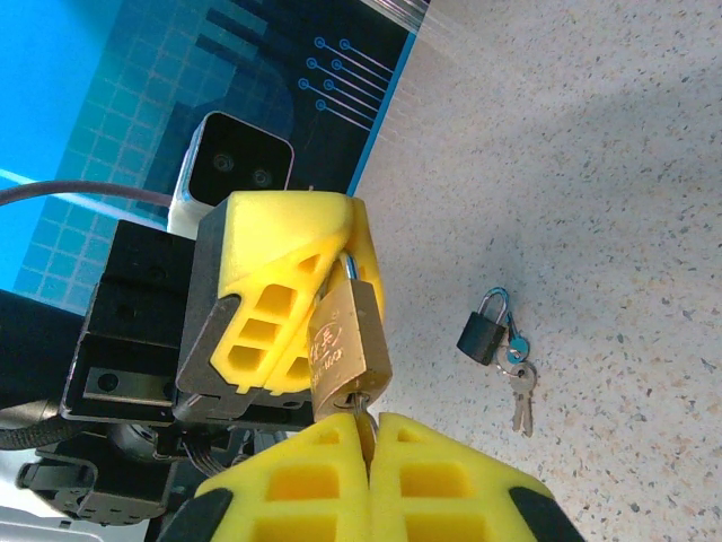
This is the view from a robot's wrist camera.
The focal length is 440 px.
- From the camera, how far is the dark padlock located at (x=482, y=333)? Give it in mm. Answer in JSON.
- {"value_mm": 290}
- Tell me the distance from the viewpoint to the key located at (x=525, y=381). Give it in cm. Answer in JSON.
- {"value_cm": 25.8}
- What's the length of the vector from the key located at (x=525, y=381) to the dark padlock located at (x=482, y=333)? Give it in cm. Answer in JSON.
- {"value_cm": 4.3}
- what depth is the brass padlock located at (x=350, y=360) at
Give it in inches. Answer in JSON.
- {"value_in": 3.6}
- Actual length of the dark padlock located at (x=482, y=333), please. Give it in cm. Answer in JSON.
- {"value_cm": 5.2}
